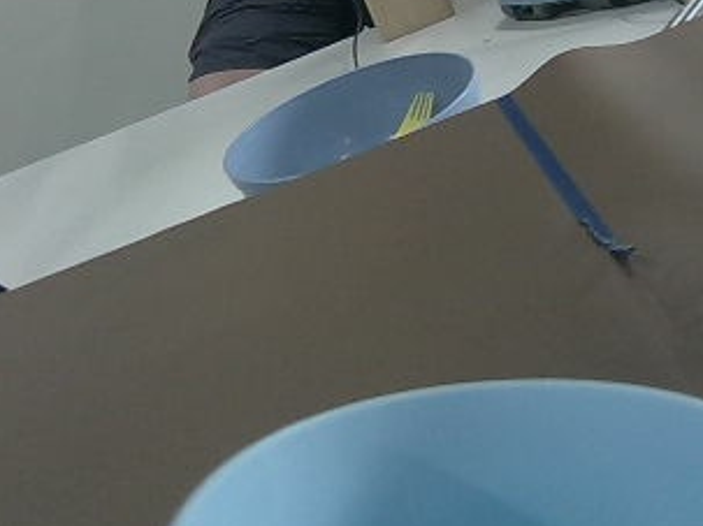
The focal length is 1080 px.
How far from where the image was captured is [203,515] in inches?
6.97

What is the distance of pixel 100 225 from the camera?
3.539 ft

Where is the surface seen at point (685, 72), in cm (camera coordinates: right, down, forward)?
(18.9, -10.7, 59.4)

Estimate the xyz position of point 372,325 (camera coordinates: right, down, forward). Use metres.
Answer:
(0.010, 0.028, 0.492)

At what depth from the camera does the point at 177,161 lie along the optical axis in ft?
3.83

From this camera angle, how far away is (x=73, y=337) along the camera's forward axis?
0.61 meters

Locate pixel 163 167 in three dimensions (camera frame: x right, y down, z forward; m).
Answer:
(-0.199, -0.102, 1.159)

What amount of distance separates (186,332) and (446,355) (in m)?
0.16

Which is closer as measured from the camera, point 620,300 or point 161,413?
point 620,300

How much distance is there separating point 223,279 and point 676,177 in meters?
0.25

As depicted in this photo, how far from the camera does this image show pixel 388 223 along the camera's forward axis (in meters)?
0.57

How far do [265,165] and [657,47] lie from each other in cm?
30.5

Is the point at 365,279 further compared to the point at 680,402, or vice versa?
the point at 365,279

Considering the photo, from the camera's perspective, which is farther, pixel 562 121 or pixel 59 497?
pixel 562 121

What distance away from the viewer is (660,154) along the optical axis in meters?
0.52

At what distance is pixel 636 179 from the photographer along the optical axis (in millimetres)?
511

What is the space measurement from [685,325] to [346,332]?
0.16 m

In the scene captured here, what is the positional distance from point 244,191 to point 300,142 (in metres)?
0.11

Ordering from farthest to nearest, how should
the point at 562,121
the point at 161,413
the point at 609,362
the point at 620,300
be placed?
the point at 562,121, the point at 161,413, the point at 620,300, the point at 609,362

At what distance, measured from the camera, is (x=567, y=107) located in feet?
2.02

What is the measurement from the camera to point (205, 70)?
1.47 m

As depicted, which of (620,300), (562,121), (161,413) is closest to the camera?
(620,300)

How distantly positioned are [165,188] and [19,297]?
1.370 ft
